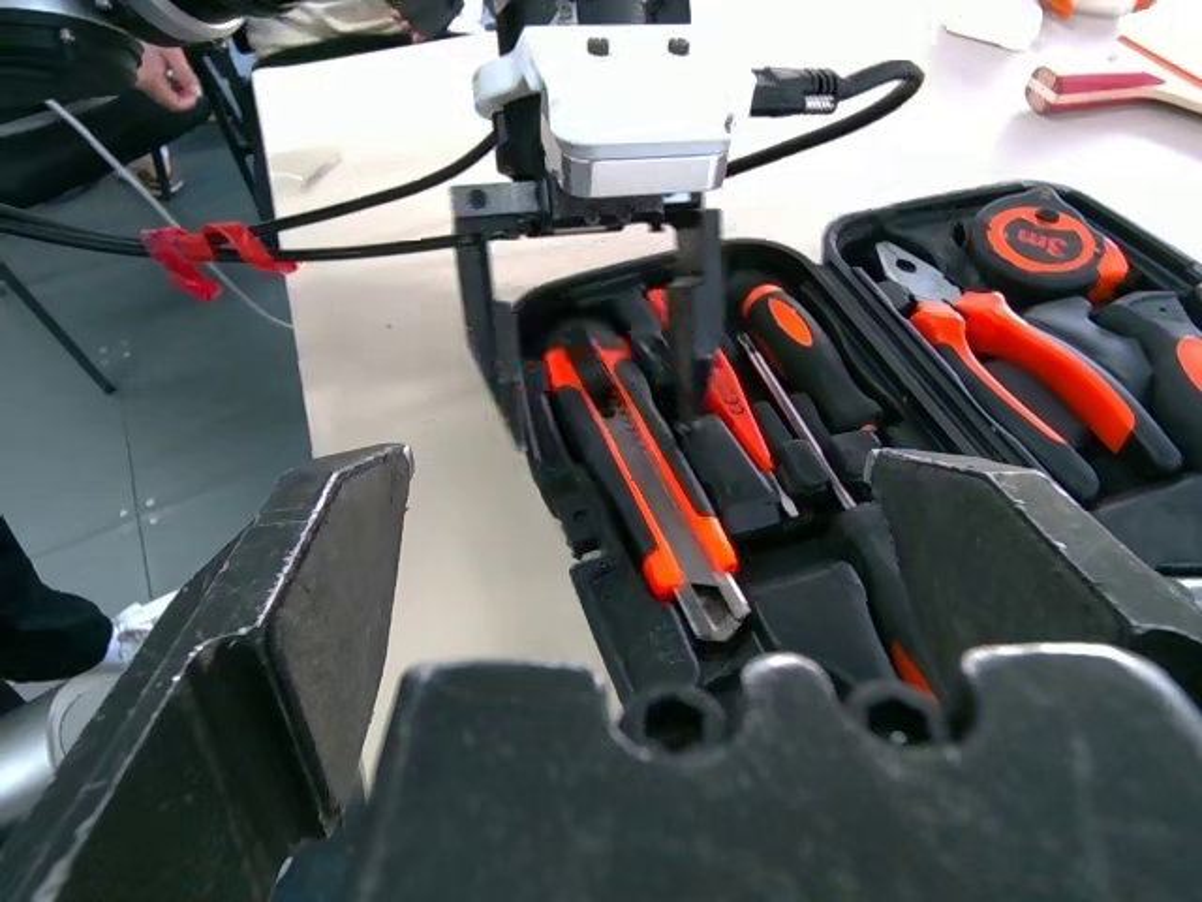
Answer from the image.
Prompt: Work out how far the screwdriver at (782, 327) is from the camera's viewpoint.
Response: About 294 mm.

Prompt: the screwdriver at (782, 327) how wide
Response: Something like 22 mm.

